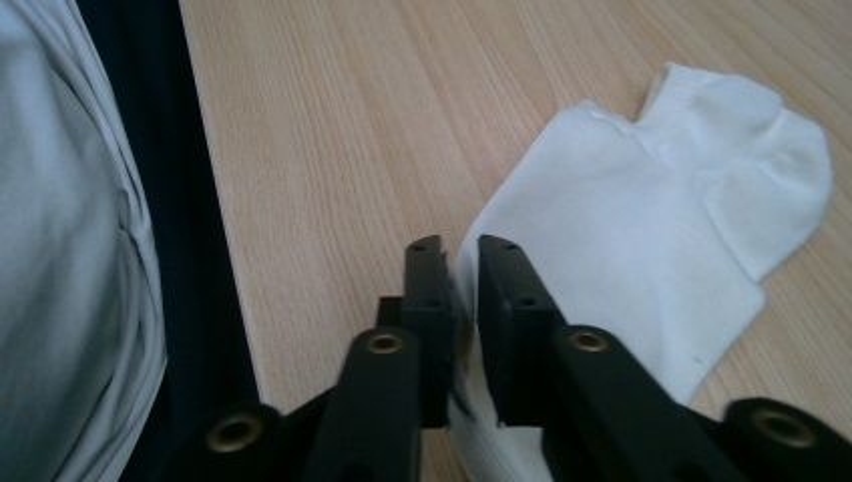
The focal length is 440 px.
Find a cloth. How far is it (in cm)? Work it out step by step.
Location: (656, 207)
Edge pixels: (534, 144), (763, 298)
Span in pixels = √((763 − 534)² + (298 − 144)²) = 276 px
True span ≈ 8.4 cm
Distance from the camera = focal length × true span ÷ span in pixels = 440 × 8.4 ÷ 276 = 13.4 cm
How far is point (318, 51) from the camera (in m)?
0.17
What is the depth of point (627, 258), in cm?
12.3
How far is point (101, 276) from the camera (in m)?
0.16
